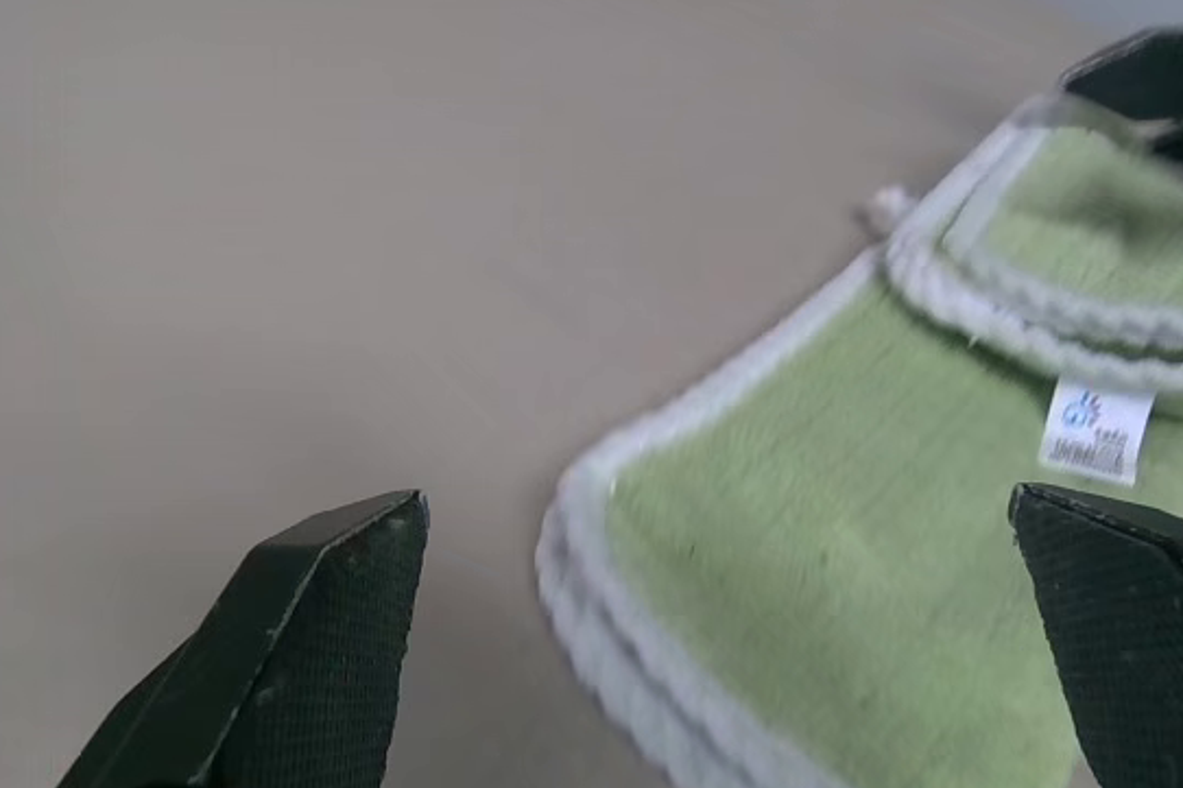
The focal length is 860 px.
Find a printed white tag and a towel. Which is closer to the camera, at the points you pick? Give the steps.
Printed white tag: pixel (1092, 439), depth: about 22.3 cm
Towel: pixel (786, 592), depth: about 18.1 cm
Comparison: 18.1 < 22.3
Closer to the camera: towel
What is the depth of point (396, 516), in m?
0.095
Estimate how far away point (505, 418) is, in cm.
20.1
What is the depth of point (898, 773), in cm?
15.9
